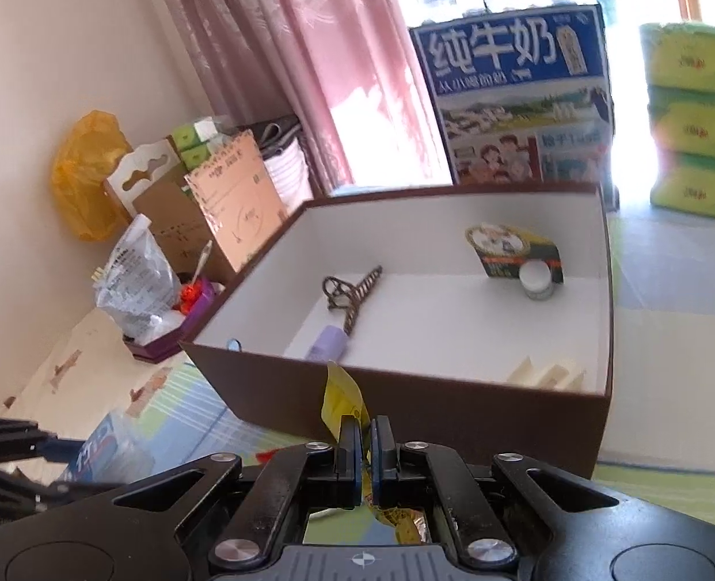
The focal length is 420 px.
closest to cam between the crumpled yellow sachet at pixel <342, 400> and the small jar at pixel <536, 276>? The crumpled yellow sachet, it seems.
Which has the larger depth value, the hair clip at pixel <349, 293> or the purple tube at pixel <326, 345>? The hair clip is further.
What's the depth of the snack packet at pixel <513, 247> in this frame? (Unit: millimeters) I'd say 402 millimeters.
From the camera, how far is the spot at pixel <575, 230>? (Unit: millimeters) Depth: 389 millimeters.
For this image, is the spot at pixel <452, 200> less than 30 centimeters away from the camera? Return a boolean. false
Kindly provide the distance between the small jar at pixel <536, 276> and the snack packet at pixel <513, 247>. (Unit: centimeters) About 3.8 centimeters apart.
